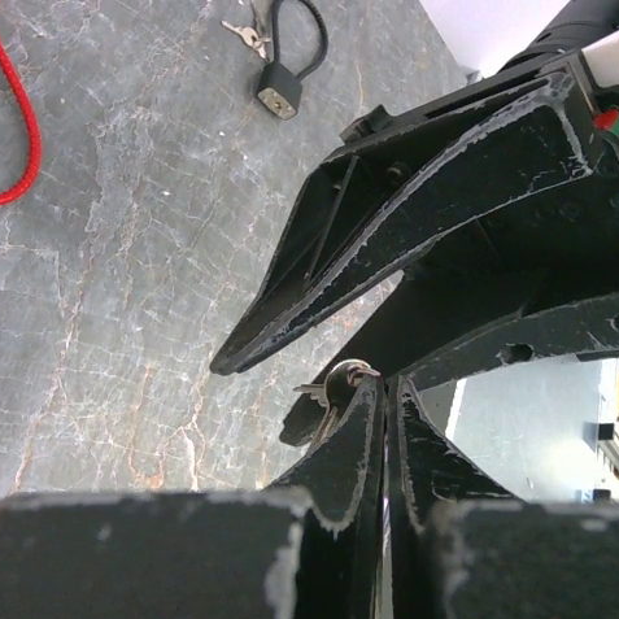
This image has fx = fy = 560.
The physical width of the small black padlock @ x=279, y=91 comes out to 1.5 inches.
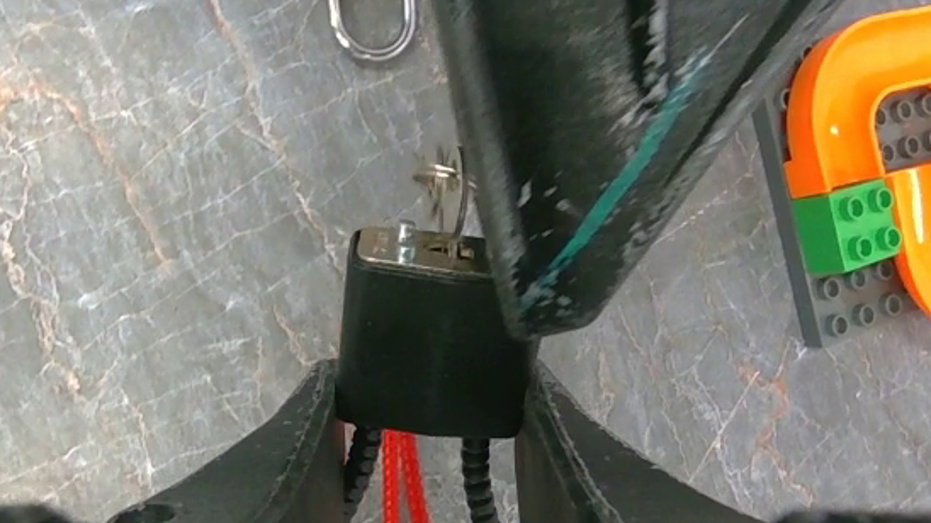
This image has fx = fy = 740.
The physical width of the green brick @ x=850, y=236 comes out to 1.4 inches.
